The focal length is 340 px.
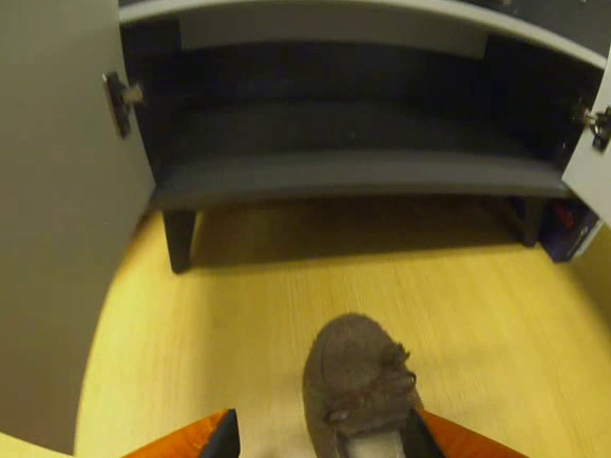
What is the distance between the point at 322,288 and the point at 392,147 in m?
0.199

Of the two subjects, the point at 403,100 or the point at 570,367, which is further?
the point at 403,100

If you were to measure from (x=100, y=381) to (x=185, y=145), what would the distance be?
0.309m

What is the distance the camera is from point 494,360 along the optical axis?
0.991 ft

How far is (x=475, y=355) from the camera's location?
1.009ft

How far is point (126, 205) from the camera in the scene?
23.1 cm

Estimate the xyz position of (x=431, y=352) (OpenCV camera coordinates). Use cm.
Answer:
(13.0, 14.2, 30.7)

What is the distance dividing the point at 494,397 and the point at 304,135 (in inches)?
15.28

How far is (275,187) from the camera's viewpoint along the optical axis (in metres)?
0.299

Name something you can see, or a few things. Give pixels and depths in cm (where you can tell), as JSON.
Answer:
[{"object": "shoe cabinet", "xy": [354, 174], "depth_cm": 31.7}, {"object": "brown slipper-like shoe", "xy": [362, 422]}, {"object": "yellow wooden floor", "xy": [512, 317], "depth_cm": 34.5}]

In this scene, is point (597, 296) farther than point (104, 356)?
Yes

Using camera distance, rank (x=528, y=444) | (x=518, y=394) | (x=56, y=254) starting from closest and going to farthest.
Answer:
(x=56, y=254)
(x=528, y=444)
(x=518, y=394)

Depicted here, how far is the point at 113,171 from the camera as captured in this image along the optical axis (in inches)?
8.27

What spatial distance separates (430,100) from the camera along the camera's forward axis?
506 mm

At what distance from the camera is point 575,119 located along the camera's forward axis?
0.950ft

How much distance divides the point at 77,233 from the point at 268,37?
0.415 metres

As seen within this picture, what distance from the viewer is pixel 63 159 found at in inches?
5.80

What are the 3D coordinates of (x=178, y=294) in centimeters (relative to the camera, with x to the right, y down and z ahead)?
(-14.7, 8.2, 36.2)
